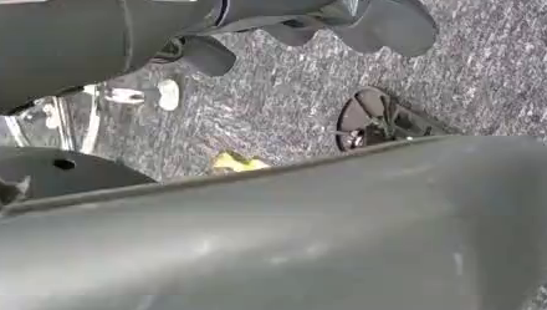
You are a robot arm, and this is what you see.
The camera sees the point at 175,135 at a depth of 89.2cm.
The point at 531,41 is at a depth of 56.7cm.
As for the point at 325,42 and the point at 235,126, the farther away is the point at 235,126.
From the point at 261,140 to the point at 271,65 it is 10.9cm.
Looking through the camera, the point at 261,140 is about 79.5cm away.
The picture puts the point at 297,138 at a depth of 75.7cm.
